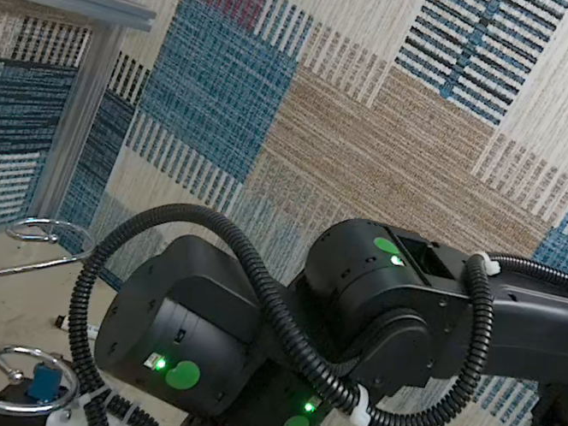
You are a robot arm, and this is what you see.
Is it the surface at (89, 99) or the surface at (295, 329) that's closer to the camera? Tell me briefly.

The nearer one is the surface at (295, 329).

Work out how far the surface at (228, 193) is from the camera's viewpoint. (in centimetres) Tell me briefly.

That's 89.4 cm.

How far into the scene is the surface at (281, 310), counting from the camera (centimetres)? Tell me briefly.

The camera is 27.8 cm from the surface at (281, 310).

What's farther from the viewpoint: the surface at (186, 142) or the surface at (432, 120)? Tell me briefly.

The surface at (186, 142), I'd say.

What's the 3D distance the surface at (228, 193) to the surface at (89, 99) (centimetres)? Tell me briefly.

Close to 27.2 cm.

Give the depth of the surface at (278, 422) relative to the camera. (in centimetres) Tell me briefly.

29.8 cm from the camera.

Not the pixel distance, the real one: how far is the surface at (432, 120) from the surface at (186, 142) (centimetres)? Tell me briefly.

Best guess: 38.2 cm.

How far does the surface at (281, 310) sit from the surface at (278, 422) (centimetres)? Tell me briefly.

Best guess: 6.0 cm.

